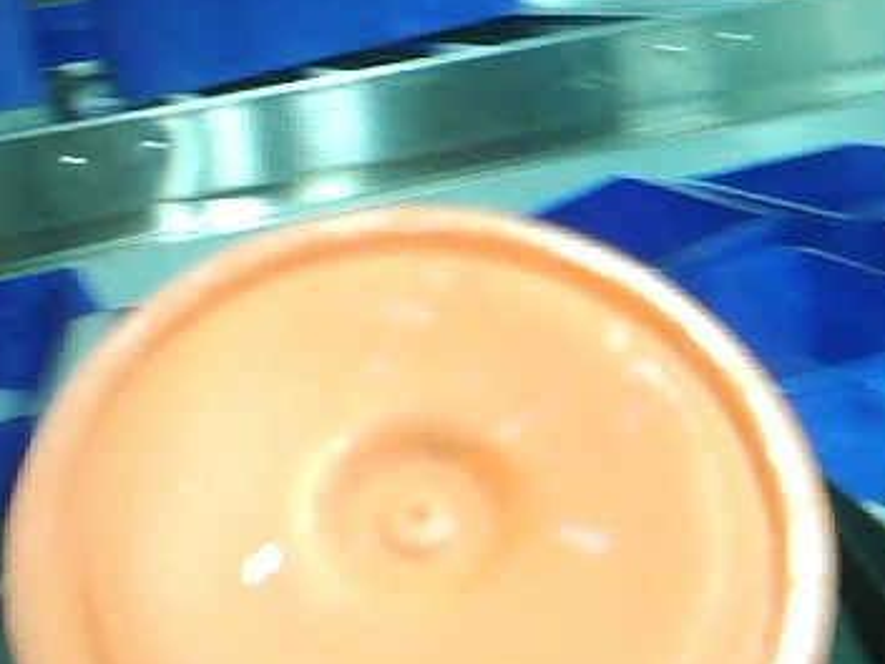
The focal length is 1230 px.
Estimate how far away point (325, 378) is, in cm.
8.9
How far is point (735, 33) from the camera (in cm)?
102.4
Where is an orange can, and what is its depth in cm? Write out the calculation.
Position in the image: (426, 547)
Endpoints: (8, 531), (830, 531)
Apparent span = 830 - 8 = 822 px
Real span ≈ 5.4 cm
Depth = focal length × real span / apparent span = 1230 × 5.4 / 822 = 8.1 cm
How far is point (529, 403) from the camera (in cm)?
8.8
